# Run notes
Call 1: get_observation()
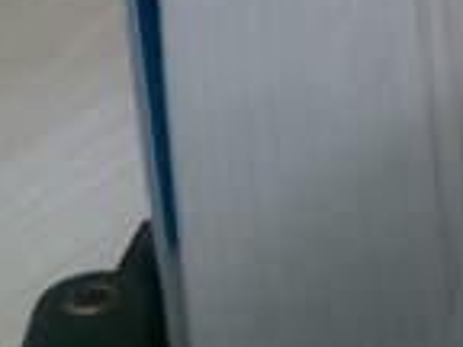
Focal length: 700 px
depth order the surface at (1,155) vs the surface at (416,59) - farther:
The surface at (1,155).
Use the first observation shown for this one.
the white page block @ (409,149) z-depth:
66 millimeters.
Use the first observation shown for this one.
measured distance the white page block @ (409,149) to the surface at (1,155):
265 millimeters.
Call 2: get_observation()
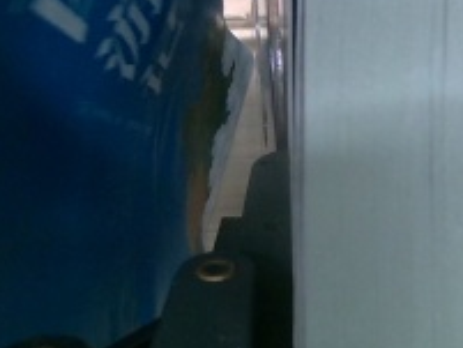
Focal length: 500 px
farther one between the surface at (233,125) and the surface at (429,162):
The surface at (233,125).
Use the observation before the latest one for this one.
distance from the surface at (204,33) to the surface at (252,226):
20 millimeters.
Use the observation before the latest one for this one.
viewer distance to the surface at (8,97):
307 millimeters.
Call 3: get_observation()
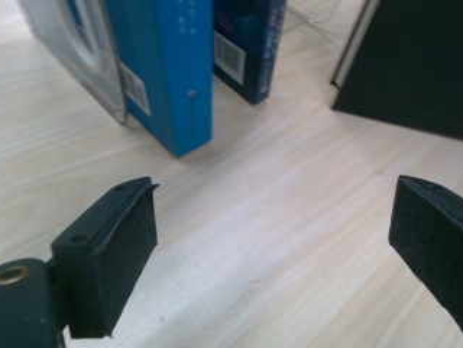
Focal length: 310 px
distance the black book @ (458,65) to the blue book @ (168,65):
200 millimeters.
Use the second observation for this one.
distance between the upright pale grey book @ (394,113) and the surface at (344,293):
23 millimeters.
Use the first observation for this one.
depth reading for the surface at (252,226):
71 millimeters.
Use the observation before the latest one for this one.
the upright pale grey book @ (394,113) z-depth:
58 millimeters.
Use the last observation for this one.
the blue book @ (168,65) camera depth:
144 millimeters.
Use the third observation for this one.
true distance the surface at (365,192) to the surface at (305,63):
142 millimeters.
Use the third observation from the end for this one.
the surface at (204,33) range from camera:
71 millimeters.
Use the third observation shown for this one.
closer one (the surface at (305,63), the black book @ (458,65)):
The black book @ (458,65).
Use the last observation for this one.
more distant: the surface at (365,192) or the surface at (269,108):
The surface at (269,108).
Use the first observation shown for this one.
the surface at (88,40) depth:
304 millimeters.
